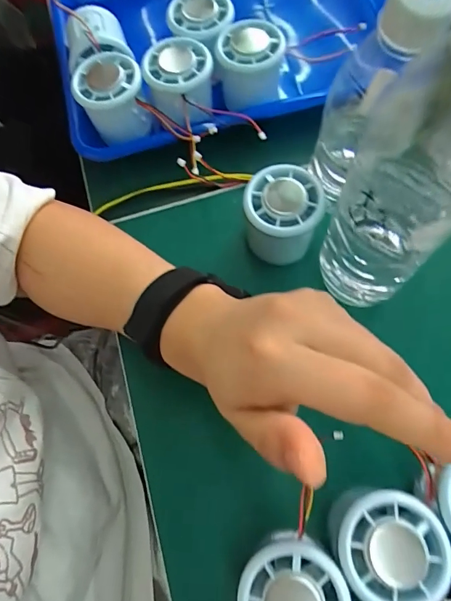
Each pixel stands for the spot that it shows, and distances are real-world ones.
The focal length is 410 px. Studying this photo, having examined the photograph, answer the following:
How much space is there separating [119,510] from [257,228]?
0.29 metres

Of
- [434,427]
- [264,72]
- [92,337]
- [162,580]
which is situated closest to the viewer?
[434,427]

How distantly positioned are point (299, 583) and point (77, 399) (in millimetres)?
278

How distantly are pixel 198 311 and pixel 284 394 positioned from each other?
0.264 ft

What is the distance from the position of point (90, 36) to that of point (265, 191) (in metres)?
0.22

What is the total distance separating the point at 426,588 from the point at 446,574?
1.3cm

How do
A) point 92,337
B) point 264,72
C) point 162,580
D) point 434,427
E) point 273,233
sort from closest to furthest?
point 434,427
point 273,233
point 264,72
point 162,580
point 92,337

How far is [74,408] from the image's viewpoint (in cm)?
40.4

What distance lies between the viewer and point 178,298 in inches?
9.41

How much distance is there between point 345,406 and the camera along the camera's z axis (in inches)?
5.98

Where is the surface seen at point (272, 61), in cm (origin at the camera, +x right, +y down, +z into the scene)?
(3.6, -18.3, 31.5)

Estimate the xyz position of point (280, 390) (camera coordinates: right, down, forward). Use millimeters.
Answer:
(21, 35, 159)

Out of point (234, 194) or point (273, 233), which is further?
point (234, 194)

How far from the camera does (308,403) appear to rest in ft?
0.52

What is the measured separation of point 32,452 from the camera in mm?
310

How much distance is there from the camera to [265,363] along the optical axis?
0.16m

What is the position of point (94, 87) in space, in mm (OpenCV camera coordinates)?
(-106, -172, 333)

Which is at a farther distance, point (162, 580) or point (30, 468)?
point (162, 580)

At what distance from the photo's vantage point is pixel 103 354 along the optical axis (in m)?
0.46

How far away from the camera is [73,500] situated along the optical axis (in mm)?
351

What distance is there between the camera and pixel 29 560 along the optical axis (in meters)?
0.28

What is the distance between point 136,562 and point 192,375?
0.26m

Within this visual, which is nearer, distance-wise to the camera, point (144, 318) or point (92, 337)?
point (144, 318)
